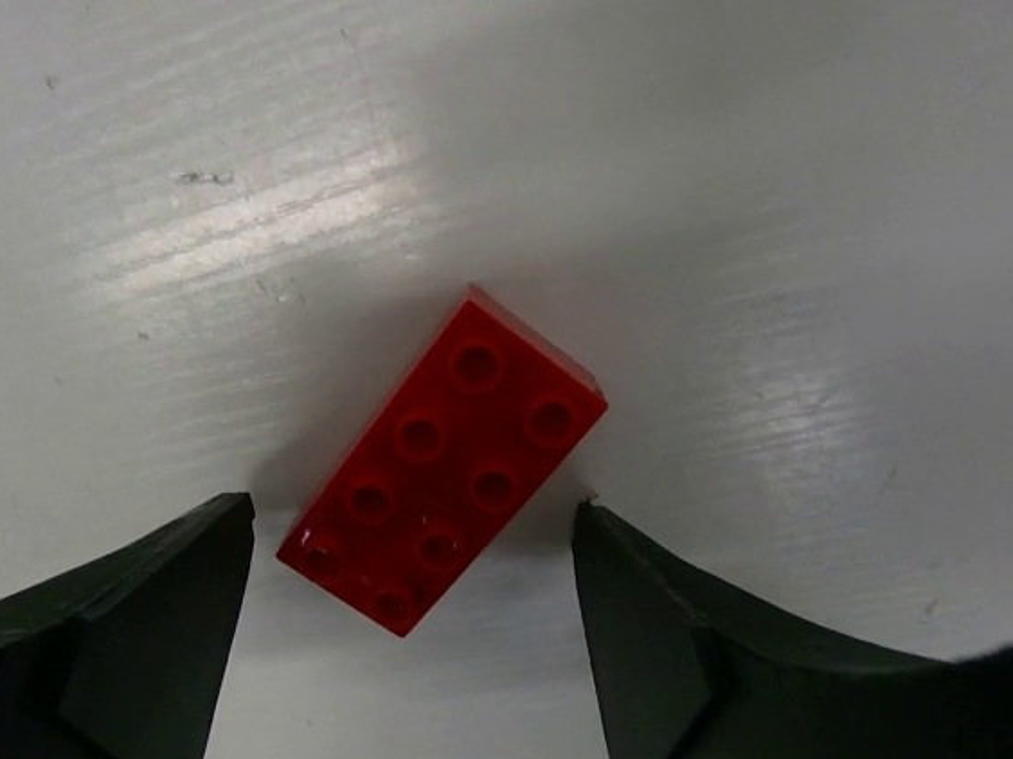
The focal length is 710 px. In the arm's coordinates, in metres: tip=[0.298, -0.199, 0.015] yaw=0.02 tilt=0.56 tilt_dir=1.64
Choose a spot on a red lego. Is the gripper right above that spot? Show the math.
Red lego: pixel (447, 459)
Going straight down, the gripper lands at: (408, 517)
Offset right in the picture ≈ 0.008 m
Offset up in the picture ≈ 0.018 m
Picture right, in the arm's axes = (cos(yaw), sin(yaw)) = (cos(0.02), sin(0.02)) = (1.000, 0.020)
Picture up, in the arm's axes = (-sin(yaw), cos(yaw)) = (-0.020, 1.000)
Move = offset right × picture right + offset up × picture up = 0.008 × (1.000, 0.020) + 0.018 × (-0.020, 1.000) = (0.008, 0.018) m
Target = tip + move = (0.298, -0.199) + (0.008, 0.018) = (0.306, -0.181) m
Length of the move = √(0.008² + 0.018²) = 0.01970 m
Lined up (within 0.02 m)? 0.01970 < 0.02, so yes
